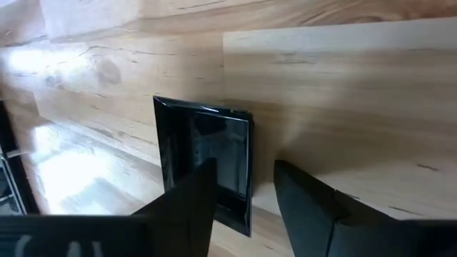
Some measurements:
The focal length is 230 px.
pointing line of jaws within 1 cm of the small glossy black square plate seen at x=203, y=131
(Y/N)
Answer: N
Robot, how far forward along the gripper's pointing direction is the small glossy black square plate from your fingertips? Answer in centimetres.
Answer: approximately 1.6 cm
